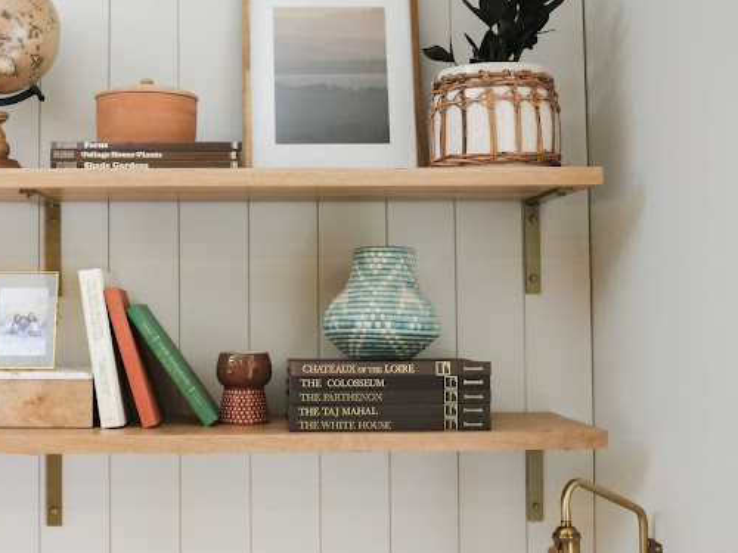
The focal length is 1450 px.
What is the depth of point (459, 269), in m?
2.310
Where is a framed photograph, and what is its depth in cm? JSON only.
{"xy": [331, 68], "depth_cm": 228.4}
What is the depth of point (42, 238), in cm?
229.6
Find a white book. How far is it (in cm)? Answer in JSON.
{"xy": [102, 347], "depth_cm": 210.0}
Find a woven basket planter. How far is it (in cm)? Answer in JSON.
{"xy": [495, 115], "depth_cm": 206.9}
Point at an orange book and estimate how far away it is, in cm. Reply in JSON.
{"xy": [132, 359], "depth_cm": 210.2}
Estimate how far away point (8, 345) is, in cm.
214.7
